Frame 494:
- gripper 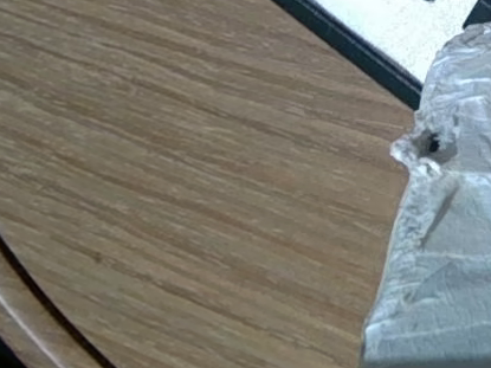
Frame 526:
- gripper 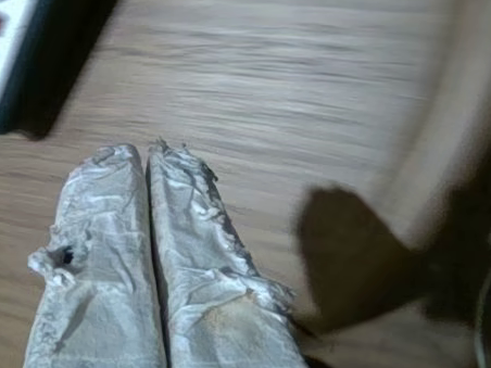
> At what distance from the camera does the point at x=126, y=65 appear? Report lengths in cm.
24.5
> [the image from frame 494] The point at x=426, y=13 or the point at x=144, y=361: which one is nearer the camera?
point at x=426, y=13
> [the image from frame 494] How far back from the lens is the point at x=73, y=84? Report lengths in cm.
21.7
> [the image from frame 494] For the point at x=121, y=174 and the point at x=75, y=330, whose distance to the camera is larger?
point at x=75, y=330
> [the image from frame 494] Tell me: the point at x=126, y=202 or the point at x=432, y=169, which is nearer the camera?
point at x=432, y=169
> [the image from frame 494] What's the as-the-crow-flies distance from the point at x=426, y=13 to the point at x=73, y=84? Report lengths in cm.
11.9
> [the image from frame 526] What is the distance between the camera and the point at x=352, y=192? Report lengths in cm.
23.0
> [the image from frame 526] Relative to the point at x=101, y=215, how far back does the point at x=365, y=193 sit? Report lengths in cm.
12.9
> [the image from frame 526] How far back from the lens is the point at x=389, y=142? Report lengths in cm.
22.6
